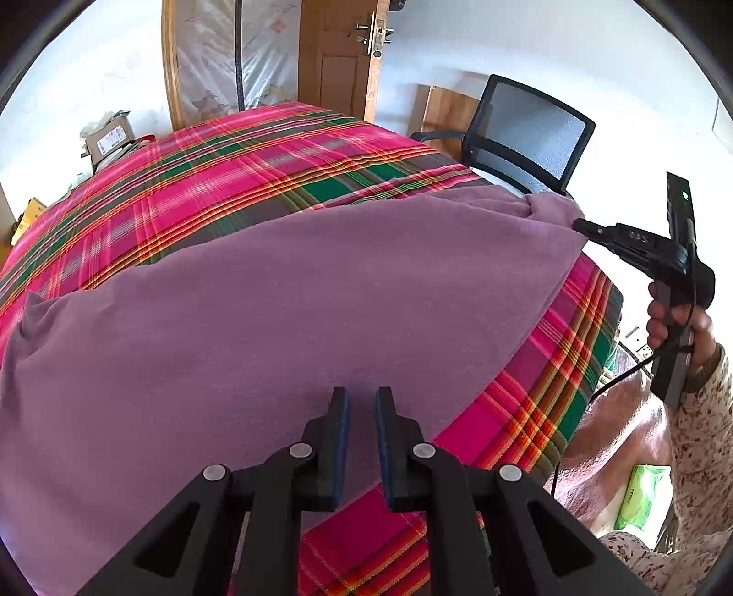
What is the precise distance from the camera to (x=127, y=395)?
0.114m

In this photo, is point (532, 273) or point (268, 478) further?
point (532, 273)

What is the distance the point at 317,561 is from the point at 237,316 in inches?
5.27

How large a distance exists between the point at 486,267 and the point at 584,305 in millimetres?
113

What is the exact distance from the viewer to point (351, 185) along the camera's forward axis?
0.254 meters

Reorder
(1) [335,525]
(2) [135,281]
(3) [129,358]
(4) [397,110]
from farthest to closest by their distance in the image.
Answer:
(4) [397,110], (2) [135,281], (3) [129,358], (1) [335,525]

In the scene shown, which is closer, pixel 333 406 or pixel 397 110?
pixel 333 406

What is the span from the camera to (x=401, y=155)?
0.313 metres

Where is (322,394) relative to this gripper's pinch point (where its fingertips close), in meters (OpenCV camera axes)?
(-0.019, 0.000, 0.000)

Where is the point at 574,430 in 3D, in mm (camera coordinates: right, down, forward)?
(135, 70, 133)

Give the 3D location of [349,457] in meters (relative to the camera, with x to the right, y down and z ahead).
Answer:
(-0.007, 0.061, 0.117)

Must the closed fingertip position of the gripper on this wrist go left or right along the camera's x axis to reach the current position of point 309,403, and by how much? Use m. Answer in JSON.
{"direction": "left", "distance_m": 0.025}

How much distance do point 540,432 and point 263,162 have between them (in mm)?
369

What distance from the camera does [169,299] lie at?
14.7 centimetres

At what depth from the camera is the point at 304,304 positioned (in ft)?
0.509

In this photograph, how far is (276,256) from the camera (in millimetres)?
168

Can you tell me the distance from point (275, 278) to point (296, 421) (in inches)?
3.35

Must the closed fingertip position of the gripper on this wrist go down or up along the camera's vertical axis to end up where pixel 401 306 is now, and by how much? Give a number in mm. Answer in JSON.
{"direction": "up", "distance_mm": 43}

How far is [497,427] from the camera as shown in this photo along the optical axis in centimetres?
13.3

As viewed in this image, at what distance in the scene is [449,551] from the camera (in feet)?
0.137

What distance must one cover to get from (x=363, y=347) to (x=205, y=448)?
97mm

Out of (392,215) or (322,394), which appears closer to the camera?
(322,394)

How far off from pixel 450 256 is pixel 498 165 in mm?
1045

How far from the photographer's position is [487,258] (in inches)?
7.36

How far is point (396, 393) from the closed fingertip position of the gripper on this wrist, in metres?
0.017

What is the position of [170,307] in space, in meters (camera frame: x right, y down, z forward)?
(-0.120, -0.009, 0.145)

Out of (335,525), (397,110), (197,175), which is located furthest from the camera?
(397,110)
